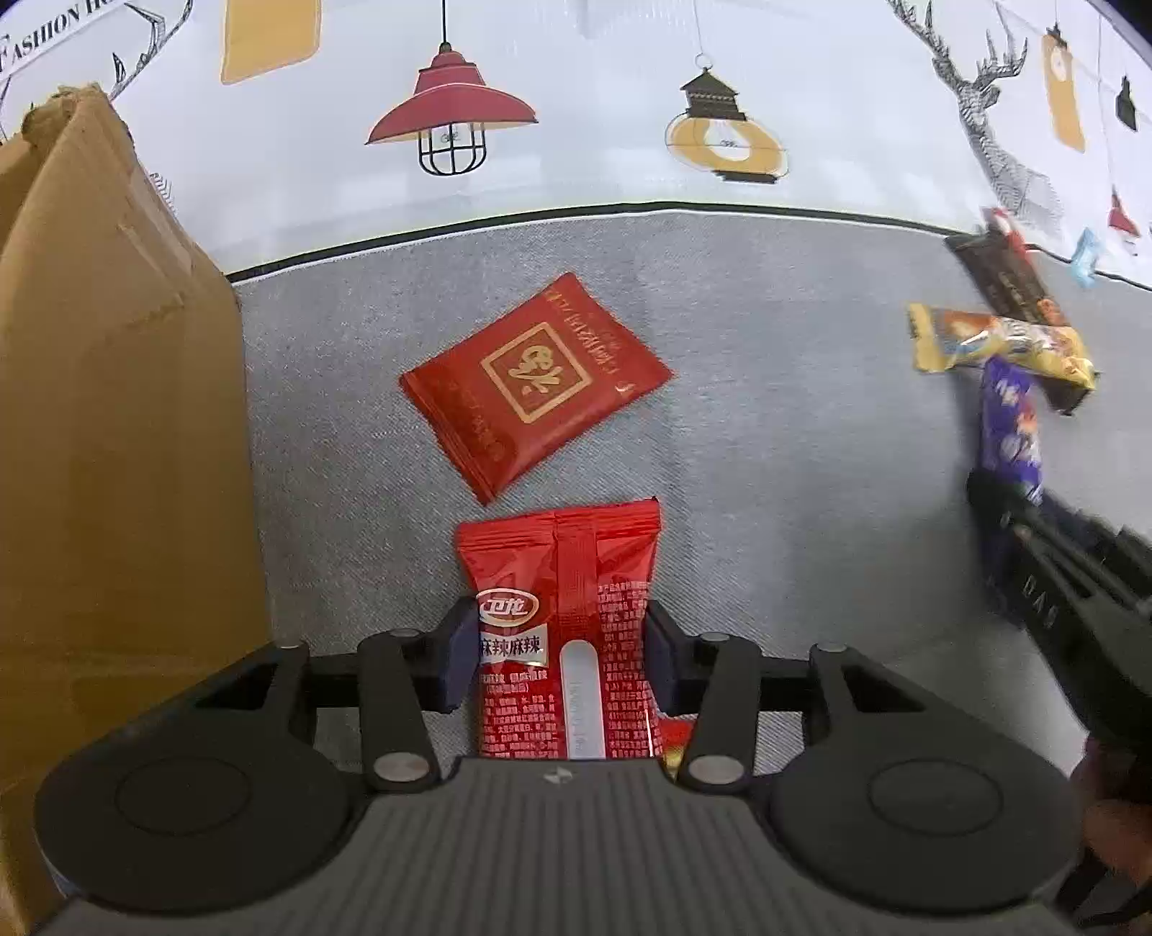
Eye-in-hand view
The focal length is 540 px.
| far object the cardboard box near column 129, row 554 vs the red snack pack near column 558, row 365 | The red snack pack |
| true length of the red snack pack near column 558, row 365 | 0.080 meters |
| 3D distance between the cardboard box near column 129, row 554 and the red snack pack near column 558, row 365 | 0.150 meters |
